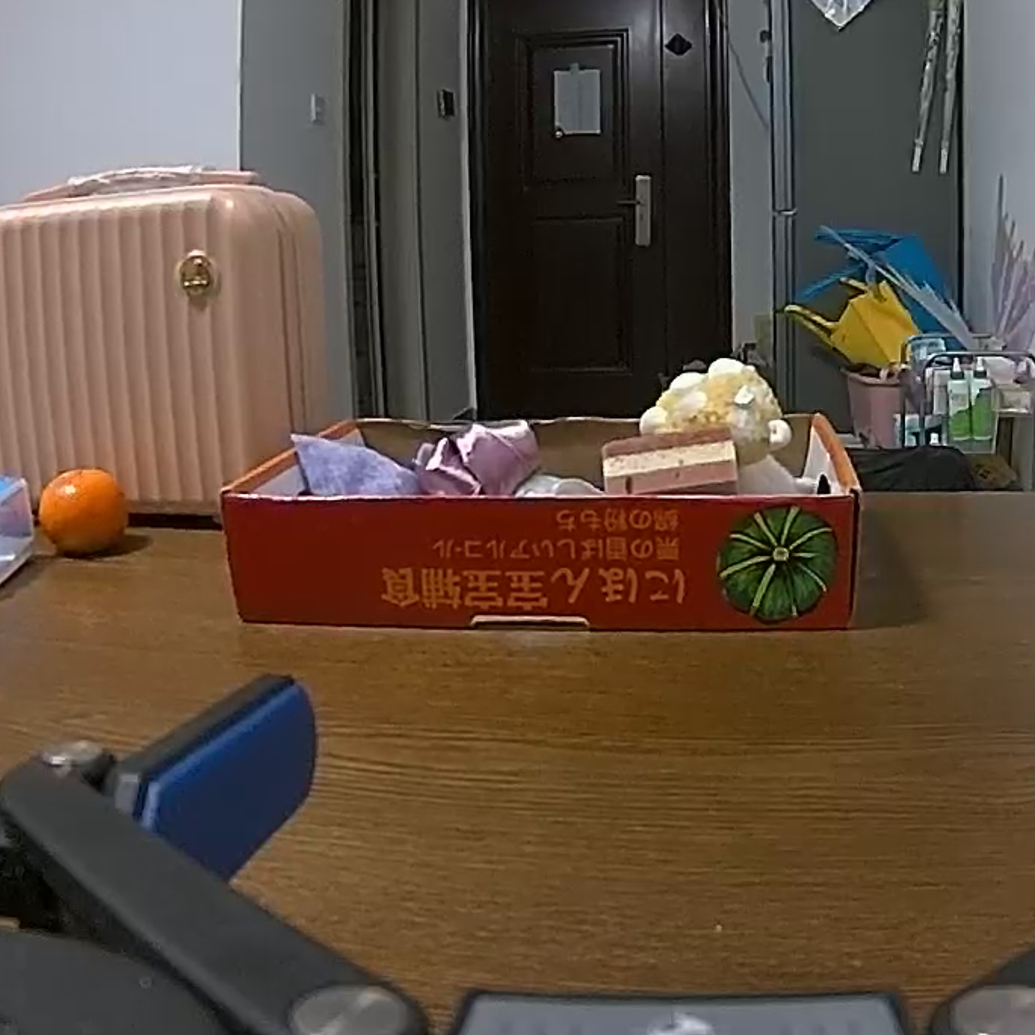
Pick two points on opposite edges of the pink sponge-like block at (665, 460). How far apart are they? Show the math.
Actual size ≈ 6.9 cm
Edges: (604, 463), (737, 458)
Size in the image = sqrt((737 - 604)^2 + (463 - 458)^2) = 133 px
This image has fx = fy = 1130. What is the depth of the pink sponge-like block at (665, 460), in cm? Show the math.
Distance from the camera = focal length * actual size / size in the image = 1130 * 6.9 / 133 = 58.6 cm
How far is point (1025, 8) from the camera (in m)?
2.261
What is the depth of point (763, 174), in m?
4.959
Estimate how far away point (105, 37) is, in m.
2.777
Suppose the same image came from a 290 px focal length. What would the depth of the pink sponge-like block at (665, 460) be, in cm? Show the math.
Distance from the camera = focal length * actual size / size in the image = 290 * 6.9 / 133 = 15.0 cm
